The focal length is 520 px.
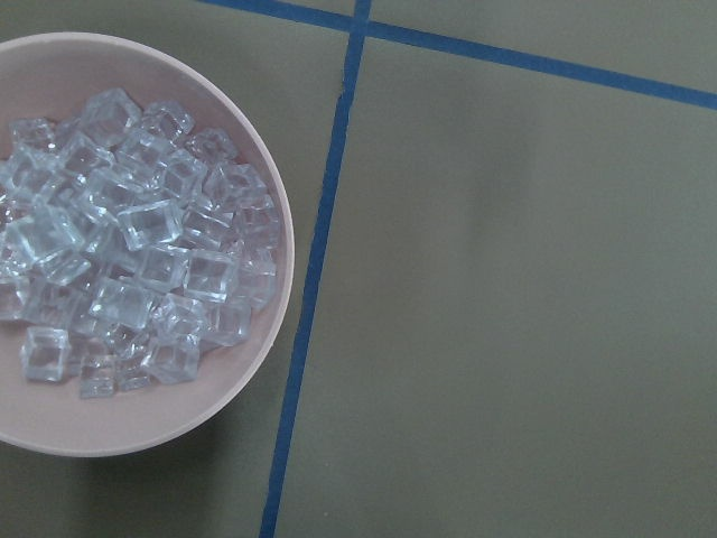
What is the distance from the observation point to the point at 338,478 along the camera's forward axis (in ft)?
1.19

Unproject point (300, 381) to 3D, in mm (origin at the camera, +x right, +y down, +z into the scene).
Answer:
(-41, 79, 356)

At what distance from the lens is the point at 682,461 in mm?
374

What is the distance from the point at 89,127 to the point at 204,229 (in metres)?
0.08

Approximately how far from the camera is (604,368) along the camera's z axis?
14.40 inches

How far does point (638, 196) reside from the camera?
357mm

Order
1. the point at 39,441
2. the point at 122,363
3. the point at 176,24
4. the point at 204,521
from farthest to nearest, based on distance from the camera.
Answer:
the point at 204,521
the point at 176,24
the point at 122,363
the point at 39,441

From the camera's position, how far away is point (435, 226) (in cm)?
35.2

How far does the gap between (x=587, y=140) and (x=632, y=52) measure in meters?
0.07

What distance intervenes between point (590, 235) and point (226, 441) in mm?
288

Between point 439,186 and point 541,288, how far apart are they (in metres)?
0.10

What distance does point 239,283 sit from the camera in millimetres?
294

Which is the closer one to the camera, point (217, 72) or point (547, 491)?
point (217, 72)

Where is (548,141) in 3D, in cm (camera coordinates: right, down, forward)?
(12.8, -8.5, 35.1)

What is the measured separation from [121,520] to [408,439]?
0.20m

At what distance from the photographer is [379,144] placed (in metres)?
0.35

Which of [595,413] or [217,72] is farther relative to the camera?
[595,413]

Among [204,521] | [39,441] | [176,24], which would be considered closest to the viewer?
[39,441]

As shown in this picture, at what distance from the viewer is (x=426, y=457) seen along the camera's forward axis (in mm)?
364

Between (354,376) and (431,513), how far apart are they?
0.11 metres

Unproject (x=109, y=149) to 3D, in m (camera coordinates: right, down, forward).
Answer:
(-0.138, -0.065, 0.286)

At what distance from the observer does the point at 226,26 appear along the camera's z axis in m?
0.34

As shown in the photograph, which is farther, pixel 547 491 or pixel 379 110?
pixel 547 491
